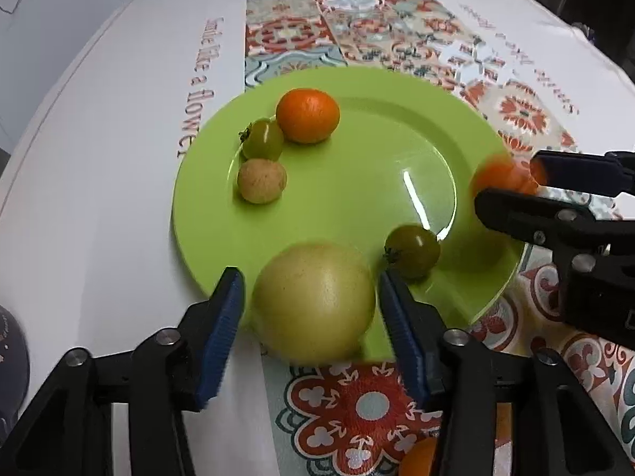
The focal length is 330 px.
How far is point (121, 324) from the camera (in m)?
0.157
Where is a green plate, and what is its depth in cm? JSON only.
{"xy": [347, 172], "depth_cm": 21.0}
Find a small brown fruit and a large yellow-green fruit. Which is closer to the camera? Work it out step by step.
Small brown fruit: at (261, 181), depth ~ 18.1 cm
Large yellow-green fruit: at (314, 303), depth ~ 9.4 cm
Depths: 9.4 < 18.1
Closer to the camera: large yellow-green fruit
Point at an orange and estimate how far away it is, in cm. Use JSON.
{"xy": [502, 177], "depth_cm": 13.7}
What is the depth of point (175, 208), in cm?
17.8
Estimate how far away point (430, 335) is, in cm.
7.7
